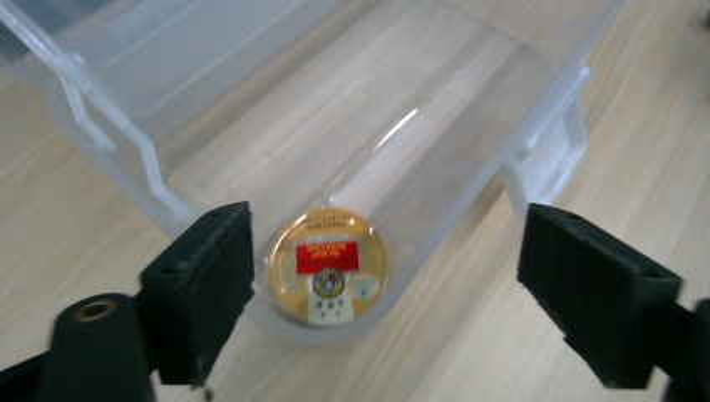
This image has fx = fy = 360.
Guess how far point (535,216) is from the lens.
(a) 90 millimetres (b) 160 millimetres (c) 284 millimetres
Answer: (a)
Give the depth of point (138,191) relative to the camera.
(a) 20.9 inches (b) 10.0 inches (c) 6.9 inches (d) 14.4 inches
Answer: (b)
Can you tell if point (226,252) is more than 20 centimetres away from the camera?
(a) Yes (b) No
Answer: (b)
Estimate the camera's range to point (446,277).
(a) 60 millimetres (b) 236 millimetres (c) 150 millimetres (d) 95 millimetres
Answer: (b)
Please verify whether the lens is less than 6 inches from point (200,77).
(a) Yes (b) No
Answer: (b)
